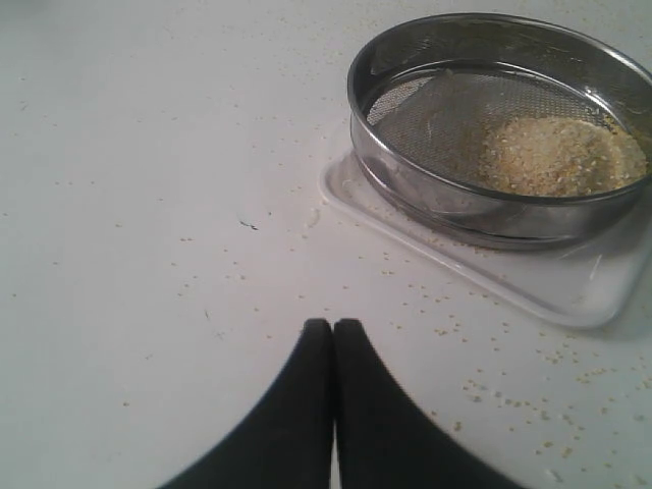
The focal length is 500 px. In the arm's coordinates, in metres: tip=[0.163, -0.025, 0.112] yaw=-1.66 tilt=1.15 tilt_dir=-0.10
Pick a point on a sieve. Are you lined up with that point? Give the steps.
Sieve: at (499, 122)
Spot straight below the gripper: below the image
Gap right in the image ≈ 0.131 m
Gap up in the image ≈ 0.256 m
Image right, in the arm's axes = (cos(yaw), sin(yaw)) = (cos(-1.66), sin(-1.66)) = (-0.089, -0.996)
Image up, in the arm's axes = (-sin(yaw), cos(yaw)) = (0.996, -0.089)
Move = gap right × image right + gap up × image up = 0.131 × (-0.089, -0.996) + 0.256 × (0.996, -0.089) = (0.243, -0.153) m
Goal = tip + move = (0.163, -0.025) + (0.243, -0.153) = (0.406, -0.178) m
Distance to move = √(0.243² + (-0.153)²) = 0.287 m
Lined up (within 0.02 m)? 0.287 ≥ 0.02, so no
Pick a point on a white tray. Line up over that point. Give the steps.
White tray: at (571, 295)
Spot straight below the gripper: below the image
Gap right in the image ≈ 0.135 m
Gap up in the image ≈ 0.105 m
Image right, in the arm's axes = (cos(yaw), sin(yaw)) = (cos(-1.66), sin(-1.66)) = (-0.089, -0.996)
Image up, in the arm's axes = (-sin(yaw), cos(yaw)) = (0.996, -0.089)
Move = gap right × image right + gap up × image up = 0.135 × (-0.089, -0.996) + 0.105 × (0.996, -0.089) = (0.093, -0.144) m
Goal = tip + move = (0.163, -0.025) + (0.093, -0.144) = (0.256, -0.169) m
Distance to move = √(0.093² + (-0.144)²) = 0.171 m
Lined up before the move (within 0.02 m)? 0.171 ≥ 0.02, so no
